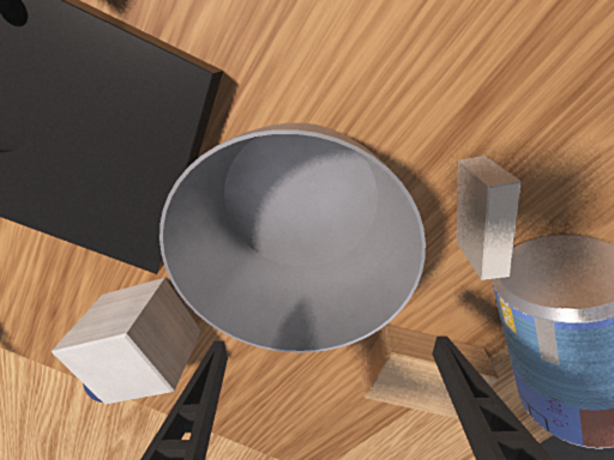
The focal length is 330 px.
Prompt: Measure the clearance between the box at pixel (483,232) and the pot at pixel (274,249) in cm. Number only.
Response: 3.7

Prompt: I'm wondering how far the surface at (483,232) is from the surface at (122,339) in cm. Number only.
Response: 20.4

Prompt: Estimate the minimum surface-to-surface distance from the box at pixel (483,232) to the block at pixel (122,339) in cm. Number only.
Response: 19.6

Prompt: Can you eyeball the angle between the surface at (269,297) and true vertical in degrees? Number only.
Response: 10

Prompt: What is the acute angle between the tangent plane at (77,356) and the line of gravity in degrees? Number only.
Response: 90

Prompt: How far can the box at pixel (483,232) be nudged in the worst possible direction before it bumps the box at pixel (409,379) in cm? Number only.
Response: 8.0

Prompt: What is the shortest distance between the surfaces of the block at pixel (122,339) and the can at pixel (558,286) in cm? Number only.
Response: 20.5

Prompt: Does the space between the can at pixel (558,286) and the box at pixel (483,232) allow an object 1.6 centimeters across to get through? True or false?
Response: false

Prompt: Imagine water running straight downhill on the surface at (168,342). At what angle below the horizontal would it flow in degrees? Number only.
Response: 90

